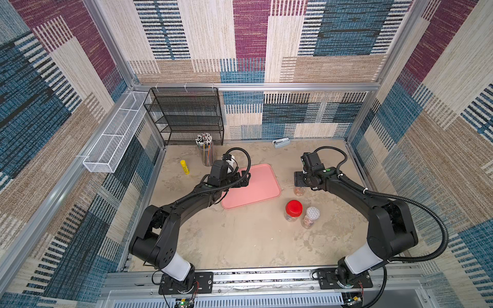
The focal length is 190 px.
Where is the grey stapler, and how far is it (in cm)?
(281, 143), 118.9 cm
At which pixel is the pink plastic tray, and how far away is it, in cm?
(263, 180), 104.2 cm
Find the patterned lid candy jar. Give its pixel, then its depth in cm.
(313, 213), 80.5 cm
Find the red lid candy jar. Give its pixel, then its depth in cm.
(293, 211), 82.5 cm
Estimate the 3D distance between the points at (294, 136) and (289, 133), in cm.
4.3
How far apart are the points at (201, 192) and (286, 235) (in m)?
0.464
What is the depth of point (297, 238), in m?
0.857
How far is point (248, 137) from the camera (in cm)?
126.1
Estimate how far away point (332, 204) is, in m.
0.958
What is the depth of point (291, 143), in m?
1.215
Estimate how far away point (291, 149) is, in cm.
118.5
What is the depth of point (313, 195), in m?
0.992
